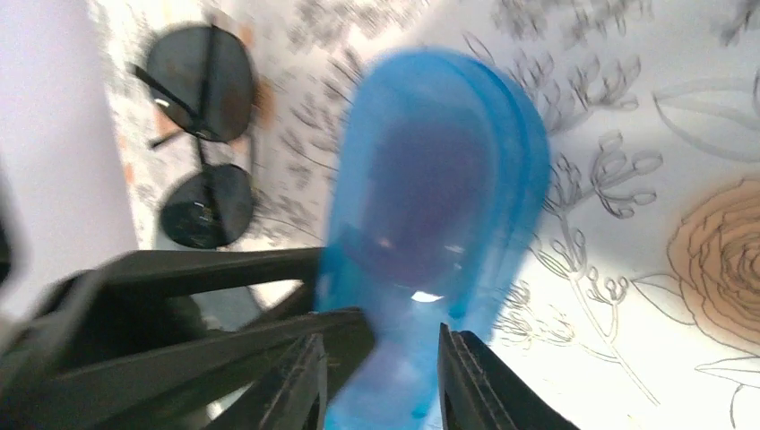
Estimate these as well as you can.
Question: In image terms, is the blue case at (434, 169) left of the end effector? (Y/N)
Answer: N

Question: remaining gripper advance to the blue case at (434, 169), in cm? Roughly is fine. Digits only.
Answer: 5

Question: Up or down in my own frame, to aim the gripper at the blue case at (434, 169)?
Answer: up

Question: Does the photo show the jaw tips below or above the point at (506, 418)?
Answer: above

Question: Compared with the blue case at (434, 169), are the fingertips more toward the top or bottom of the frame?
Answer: bottom

